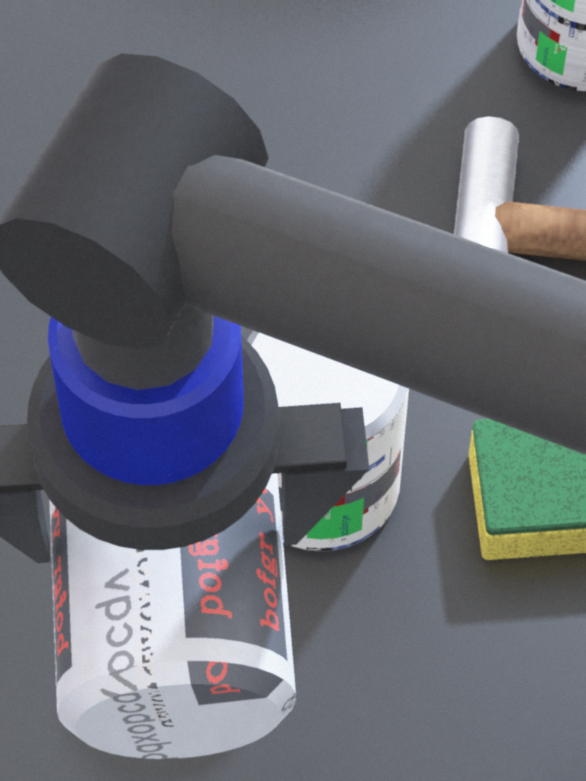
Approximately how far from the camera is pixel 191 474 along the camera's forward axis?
770 millimetres

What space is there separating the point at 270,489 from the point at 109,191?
0.834ft

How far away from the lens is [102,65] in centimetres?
68.4

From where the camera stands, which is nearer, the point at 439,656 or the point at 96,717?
the point at 96,717

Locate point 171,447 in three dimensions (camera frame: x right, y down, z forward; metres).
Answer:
(-0.037, 0.017, 0.749)

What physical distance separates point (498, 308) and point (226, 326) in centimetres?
13.3

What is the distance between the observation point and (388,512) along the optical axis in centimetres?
112.9

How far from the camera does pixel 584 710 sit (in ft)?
3.588

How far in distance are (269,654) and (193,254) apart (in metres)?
0.229

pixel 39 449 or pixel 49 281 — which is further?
pixel 39 449

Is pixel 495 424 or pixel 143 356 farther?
pixel 495 424

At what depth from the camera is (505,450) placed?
1.119 meters

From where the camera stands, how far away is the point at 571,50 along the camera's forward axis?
122.4 centimetres

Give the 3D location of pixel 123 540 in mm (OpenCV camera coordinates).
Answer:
(-54, 48, 782)

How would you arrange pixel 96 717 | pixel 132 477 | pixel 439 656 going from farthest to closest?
1. pixel 439 656
2. pixel 96 717
3. pixel 132 477

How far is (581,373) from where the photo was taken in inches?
24.50

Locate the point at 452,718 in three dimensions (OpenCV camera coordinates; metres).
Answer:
(0.071, 0.146, 1.092)

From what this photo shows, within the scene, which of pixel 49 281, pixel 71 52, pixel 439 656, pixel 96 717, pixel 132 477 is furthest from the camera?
pixel 71 52

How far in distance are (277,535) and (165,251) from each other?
24.5 centimetres

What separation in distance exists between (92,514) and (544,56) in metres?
0.545

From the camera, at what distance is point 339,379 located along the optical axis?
104.9 cm

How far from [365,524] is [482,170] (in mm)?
199

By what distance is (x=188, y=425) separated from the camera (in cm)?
74.1
